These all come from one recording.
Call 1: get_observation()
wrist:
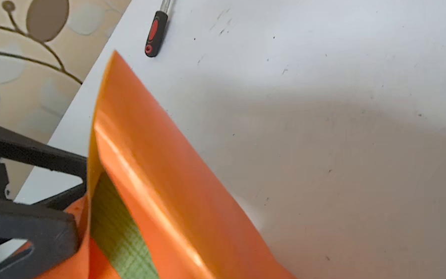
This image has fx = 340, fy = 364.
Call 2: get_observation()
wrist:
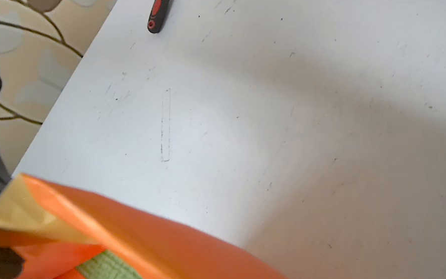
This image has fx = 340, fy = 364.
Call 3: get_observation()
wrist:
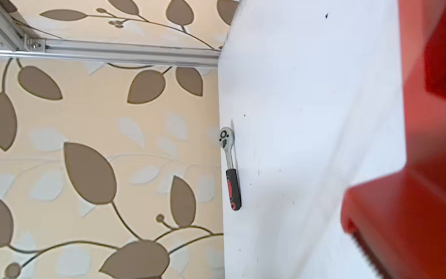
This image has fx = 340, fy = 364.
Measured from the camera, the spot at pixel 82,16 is 69.6 cm away.
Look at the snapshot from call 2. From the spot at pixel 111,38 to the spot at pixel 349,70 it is 43.5 cm.
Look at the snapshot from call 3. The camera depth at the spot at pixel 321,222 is 26.3 cm.
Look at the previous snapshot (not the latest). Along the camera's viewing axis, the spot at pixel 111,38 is 56.8 cm out.
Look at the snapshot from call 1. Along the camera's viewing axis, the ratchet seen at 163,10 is 50.0 cm out.
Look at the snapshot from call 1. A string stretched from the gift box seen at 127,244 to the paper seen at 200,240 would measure 4.9 cm.
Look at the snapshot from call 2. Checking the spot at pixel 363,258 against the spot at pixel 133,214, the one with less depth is the spot at pixel 133,214.
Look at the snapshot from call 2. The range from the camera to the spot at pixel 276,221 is 24.2 cm.
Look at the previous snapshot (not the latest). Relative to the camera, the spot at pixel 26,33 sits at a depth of 63.0 cm.
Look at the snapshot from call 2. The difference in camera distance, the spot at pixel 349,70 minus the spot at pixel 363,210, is 4.3 cm.
